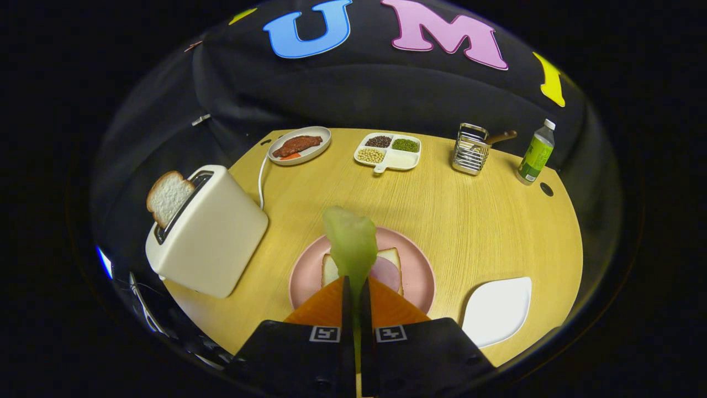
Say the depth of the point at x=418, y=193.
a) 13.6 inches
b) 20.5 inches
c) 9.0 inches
a
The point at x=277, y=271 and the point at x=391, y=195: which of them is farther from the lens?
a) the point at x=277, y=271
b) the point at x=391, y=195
b
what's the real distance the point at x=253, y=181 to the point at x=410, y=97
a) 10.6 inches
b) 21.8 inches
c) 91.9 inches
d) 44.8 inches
b
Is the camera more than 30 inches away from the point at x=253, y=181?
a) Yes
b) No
b
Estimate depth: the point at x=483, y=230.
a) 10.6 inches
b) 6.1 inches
a
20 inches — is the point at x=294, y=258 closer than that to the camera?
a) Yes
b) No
a
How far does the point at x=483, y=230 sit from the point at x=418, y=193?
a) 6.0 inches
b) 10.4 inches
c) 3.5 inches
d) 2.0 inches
a
